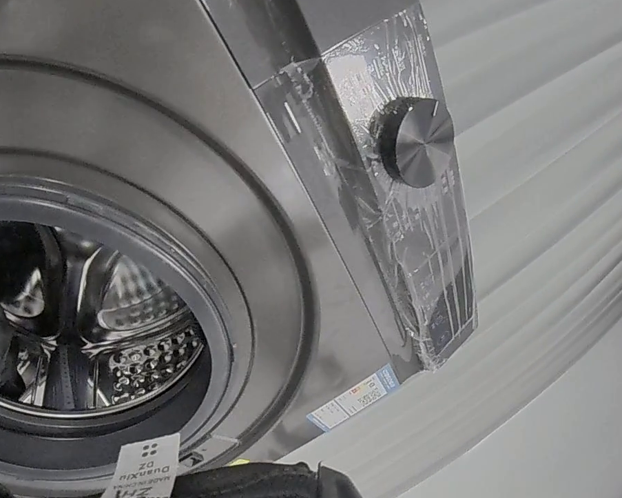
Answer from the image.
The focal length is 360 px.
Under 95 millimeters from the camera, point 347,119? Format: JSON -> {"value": false}
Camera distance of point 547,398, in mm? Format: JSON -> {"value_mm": 2106}
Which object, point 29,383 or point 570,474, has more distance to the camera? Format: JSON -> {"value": "point 570,474"}
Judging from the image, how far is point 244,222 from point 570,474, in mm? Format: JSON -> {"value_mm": 2732}
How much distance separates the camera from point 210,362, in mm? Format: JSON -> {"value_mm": 289}
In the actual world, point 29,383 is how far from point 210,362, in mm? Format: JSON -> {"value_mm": 382}
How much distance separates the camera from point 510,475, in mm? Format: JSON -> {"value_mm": 1895}
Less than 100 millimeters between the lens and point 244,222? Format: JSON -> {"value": false}
